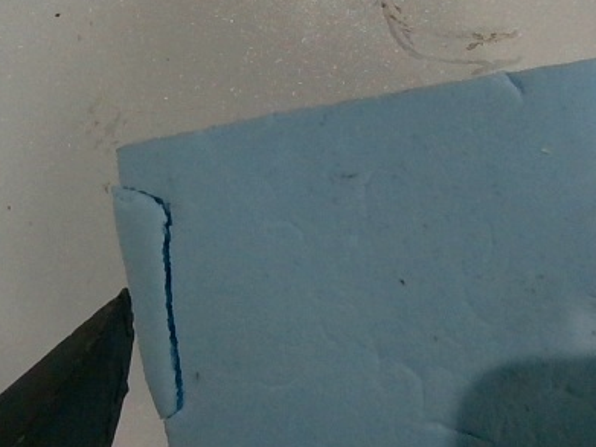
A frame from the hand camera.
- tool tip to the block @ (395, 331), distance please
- 2.6 cm
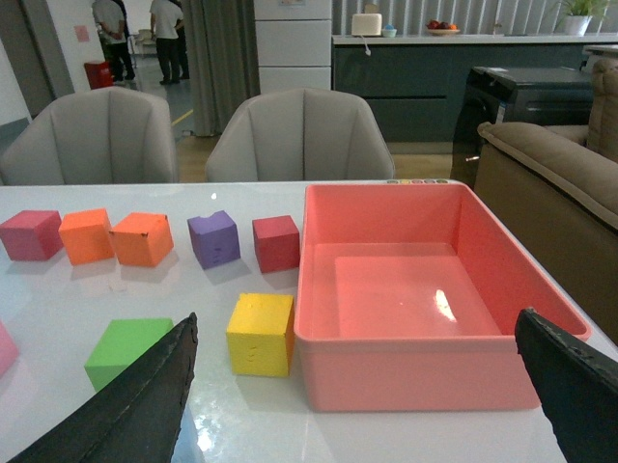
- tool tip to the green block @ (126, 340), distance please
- 33.2 cm
